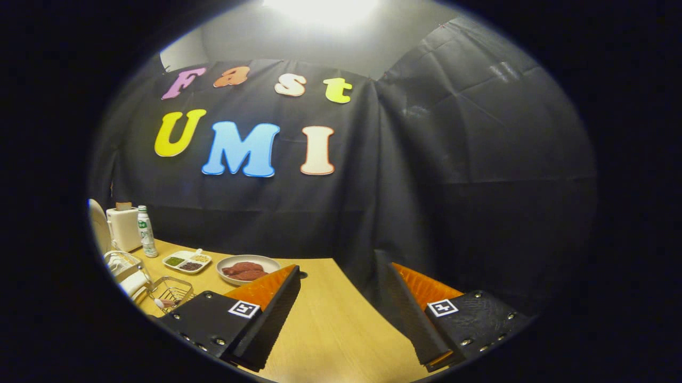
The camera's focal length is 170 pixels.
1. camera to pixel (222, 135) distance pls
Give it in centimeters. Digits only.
63.6
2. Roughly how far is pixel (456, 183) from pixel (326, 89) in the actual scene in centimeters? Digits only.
96.0
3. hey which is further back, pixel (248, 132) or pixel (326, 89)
pixel (326, 89)
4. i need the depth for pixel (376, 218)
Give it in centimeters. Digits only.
87.6
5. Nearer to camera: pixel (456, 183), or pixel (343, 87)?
pixel (456, 183)
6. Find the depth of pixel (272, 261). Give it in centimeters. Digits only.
50.1
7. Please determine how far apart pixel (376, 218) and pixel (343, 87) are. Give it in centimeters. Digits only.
97.7
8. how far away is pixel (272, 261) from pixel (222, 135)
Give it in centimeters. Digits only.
70.1
